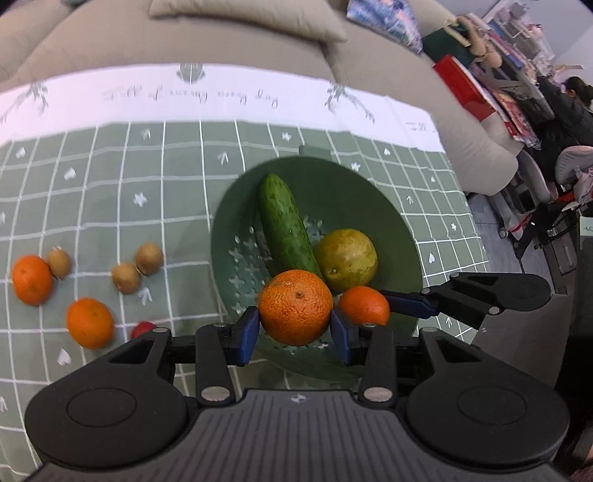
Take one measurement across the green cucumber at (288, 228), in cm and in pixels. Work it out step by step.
Actual size ≈ 3.6 cm
Endpoints: (265, 237), (303, 223)
Size in the image = √((303 - 265)² + (237 - 223)²) = 40 px
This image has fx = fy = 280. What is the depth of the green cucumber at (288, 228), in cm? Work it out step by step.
Distance from the camera = focal length · actual size / size in the image = 280 · 3.6 / 40 = 25.2 cm
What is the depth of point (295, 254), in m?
0.236
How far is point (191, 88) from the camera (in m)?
0.337
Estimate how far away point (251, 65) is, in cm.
41.2
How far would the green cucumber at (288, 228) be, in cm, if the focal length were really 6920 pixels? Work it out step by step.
Distance from the camera = focal length · actual size / size in the image = 6920 · 3.6 / 40 = 622.8 cm
